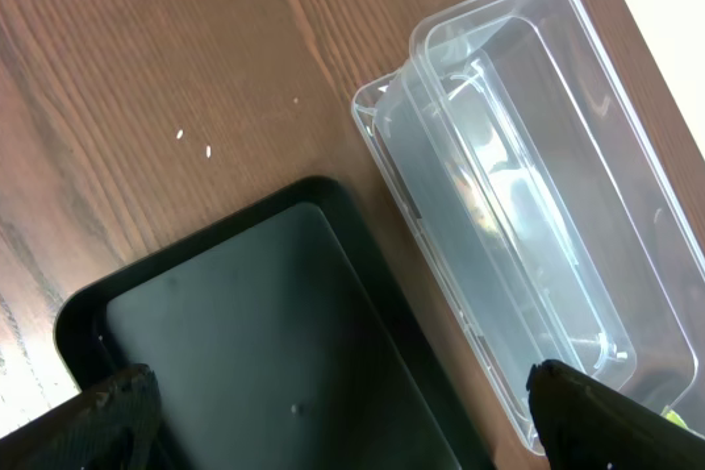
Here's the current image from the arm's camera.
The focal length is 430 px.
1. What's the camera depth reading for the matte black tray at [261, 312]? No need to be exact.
approximately 0.29 m
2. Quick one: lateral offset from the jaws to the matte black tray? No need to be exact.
left 0.05 m
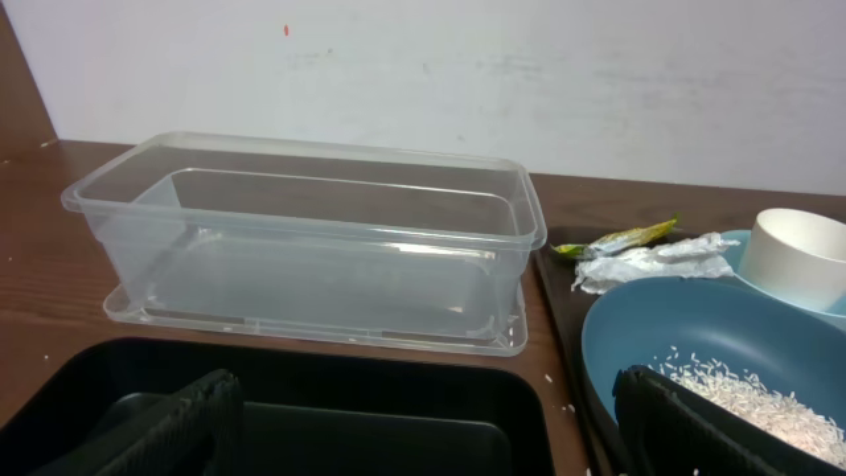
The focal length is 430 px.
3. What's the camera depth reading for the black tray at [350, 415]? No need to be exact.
approximately 0.27 m
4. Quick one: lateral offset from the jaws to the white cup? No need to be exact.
right 0.26 m
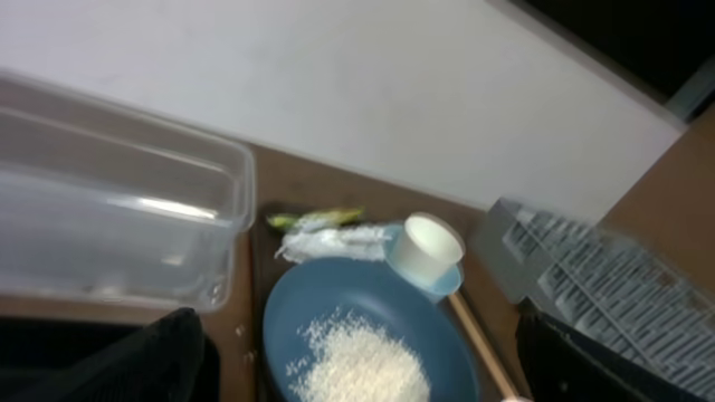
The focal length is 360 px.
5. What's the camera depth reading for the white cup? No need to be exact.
approximately 0.40 m
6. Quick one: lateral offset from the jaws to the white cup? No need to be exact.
right 0.06 m
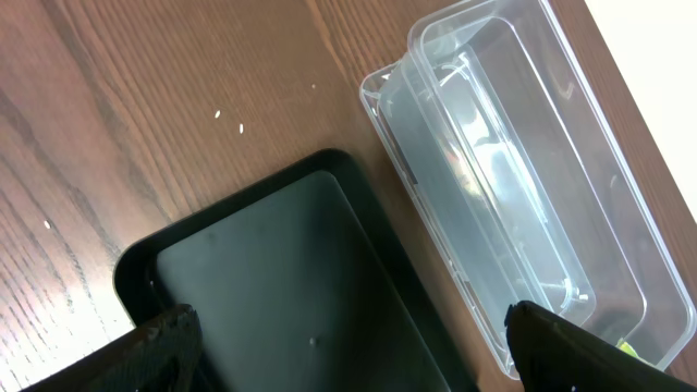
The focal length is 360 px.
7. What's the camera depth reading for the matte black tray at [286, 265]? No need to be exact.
approximately 0.29 m
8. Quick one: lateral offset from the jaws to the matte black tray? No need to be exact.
left 0.05 m
